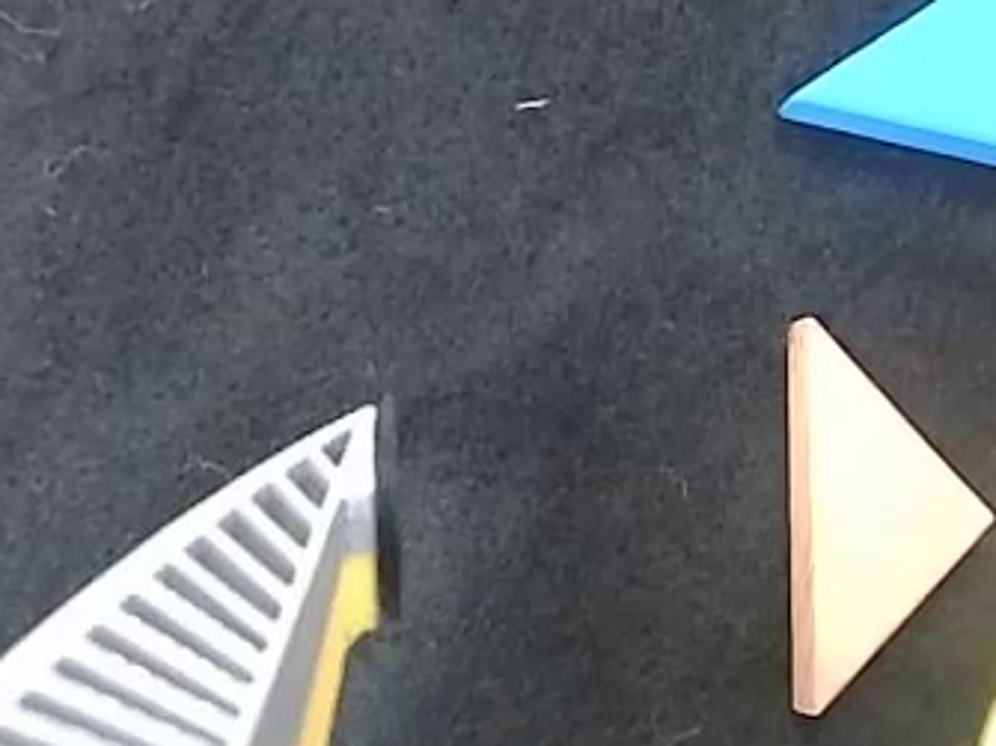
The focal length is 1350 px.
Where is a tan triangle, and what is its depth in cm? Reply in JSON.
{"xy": [866, 512], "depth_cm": 16.7}
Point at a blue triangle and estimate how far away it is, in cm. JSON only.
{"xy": [946, 60], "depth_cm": 17.9}
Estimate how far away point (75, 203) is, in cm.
16.9
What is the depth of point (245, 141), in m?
0.173
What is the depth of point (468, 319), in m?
0.172
